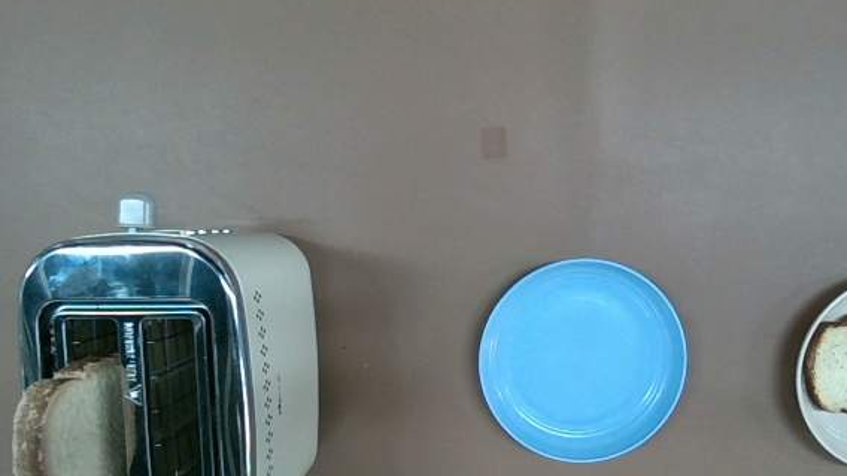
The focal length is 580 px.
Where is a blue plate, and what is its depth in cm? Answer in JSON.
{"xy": [582, 361], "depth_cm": 56.5}
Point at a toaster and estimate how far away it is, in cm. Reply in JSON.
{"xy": [203, 311], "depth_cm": 38.3}
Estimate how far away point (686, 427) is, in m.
0.58
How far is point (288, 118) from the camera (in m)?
0.55
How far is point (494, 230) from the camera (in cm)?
56.0
